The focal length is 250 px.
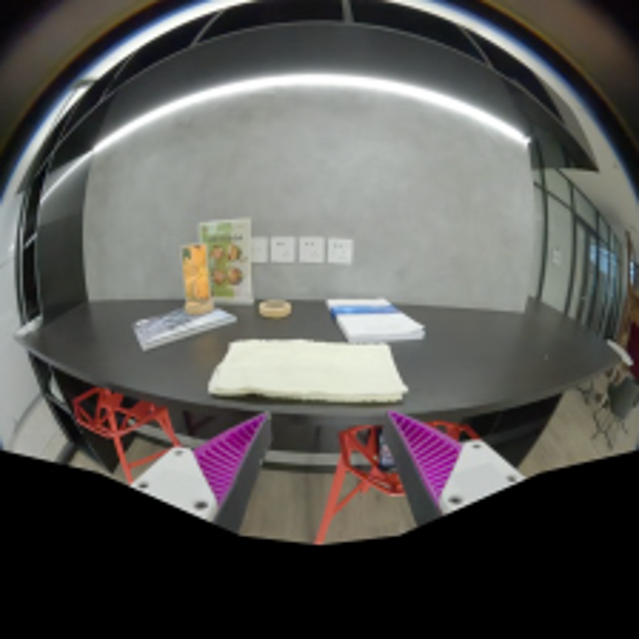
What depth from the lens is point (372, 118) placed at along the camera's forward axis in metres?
0.697

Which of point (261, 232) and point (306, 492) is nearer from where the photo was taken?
point (261, 232)

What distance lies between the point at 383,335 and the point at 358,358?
0.495 feet

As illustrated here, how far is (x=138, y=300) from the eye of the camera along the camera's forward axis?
0.924 meters

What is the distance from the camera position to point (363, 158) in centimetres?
75.9

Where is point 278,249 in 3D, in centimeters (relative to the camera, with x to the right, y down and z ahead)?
(-15.2, -25.1, 87.5)

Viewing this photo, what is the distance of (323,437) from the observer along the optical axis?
1.289 meters

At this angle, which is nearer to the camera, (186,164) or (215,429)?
(186,164)

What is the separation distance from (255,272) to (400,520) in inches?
56.21

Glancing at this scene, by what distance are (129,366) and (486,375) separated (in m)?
0.815

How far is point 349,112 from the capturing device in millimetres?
691

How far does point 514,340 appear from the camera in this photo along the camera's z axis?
2.031 ft

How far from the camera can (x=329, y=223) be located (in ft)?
2.773

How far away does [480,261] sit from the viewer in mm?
871

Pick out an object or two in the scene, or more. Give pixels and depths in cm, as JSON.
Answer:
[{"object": "dark table", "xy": [486, 358], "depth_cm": 52.9}, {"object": "towel", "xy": [306, 369], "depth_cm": 46.4}]

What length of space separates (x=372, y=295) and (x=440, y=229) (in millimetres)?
380

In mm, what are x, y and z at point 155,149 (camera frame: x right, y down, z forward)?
(-731, -751, 709)
